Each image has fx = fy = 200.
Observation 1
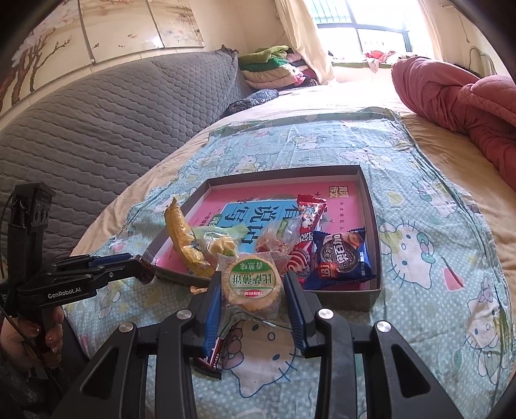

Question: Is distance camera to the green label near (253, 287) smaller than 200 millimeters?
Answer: yes

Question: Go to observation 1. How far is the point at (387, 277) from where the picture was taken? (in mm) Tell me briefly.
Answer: 168 millimeters, roughly.

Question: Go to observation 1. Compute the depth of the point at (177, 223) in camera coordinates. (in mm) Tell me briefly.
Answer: Close to 240 millimeters.

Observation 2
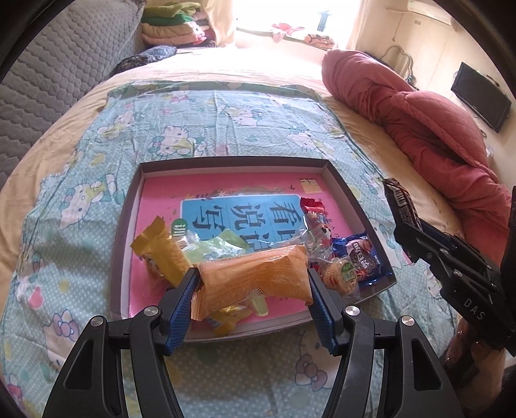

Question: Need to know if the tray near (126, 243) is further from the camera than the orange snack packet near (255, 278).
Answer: yes

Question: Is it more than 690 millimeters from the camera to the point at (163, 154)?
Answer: no

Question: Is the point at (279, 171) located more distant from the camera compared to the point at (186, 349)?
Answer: yes

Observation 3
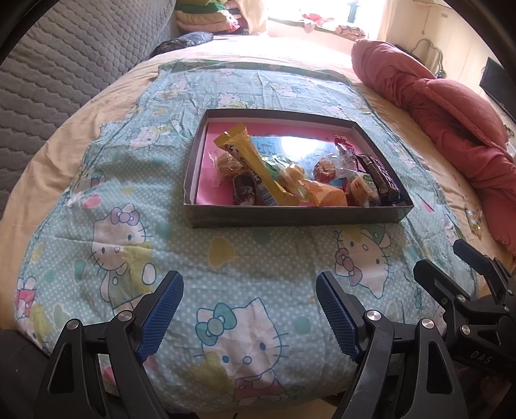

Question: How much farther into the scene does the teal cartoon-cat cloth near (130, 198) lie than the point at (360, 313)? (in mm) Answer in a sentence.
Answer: The teal cartoon-cat cloth near (130, 198) is 150 millimeters farther back.

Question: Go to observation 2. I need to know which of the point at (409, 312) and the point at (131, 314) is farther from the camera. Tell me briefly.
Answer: The point at (409, 312).

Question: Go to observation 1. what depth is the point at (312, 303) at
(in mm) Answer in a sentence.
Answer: The depth is 87 millimeters.

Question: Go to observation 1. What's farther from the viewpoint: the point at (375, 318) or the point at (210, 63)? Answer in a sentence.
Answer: That's the point at (210, 63).

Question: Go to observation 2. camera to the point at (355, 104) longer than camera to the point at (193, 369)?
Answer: yes

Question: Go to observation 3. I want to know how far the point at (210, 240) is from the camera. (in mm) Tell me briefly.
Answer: 205 millimeters or so.

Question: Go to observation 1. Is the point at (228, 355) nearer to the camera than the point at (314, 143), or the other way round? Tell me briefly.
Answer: The point at (228, 355), by the look of it.

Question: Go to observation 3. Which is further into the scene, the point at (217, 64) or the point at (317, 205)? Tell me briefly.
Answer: Probably the point at (217, 64).

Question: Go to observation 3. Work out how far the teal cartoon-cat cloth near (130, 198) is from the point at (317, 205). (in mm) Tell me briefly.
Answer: About 224 millimeters, straight-line.

